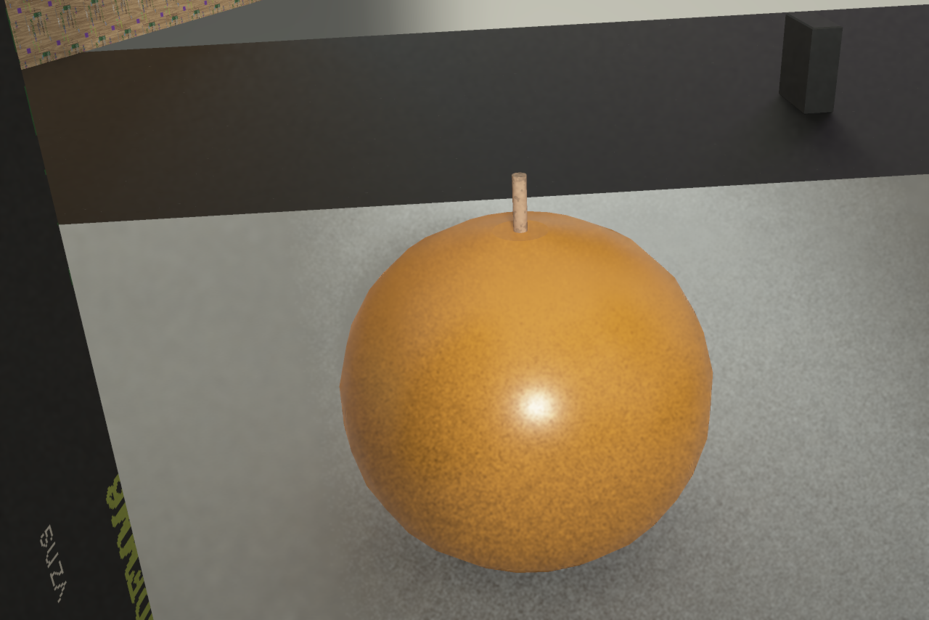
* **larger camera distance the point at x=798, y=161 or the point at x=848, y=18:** The point at x=848, y=18.
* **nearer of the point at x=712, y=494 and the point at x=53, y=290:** The point at x=53, y=290.
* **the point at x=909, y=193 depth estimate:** 362 mm.
